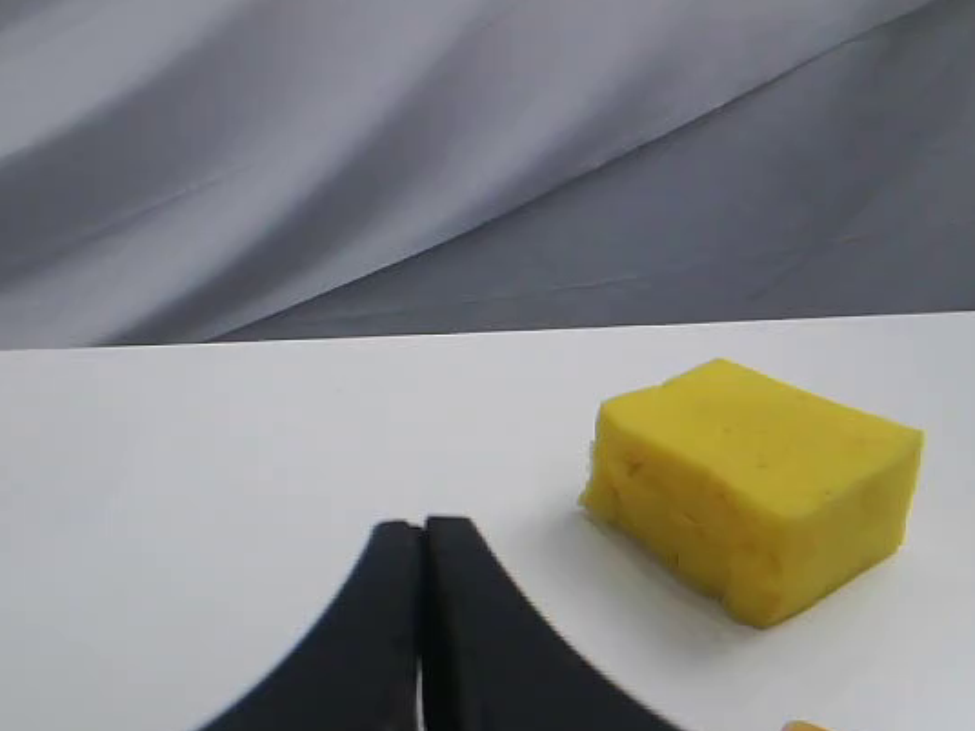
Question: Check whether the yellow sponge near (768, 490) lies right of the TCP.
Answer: Yes

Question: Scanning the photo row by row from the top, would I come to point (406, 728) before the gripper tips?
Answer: No.

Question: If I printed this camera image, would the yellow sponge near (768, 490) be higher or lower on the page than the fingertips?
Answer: The yellow sponge near (768, 490) is higher in the camera image.

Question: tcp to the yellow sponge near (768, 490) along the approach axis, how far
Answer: Looks like 0.239 meters.

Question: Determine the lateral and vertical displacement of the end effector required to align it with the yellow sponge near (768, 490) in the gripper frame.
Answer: You'd move 0.147 meters right and 0.104 meters down.

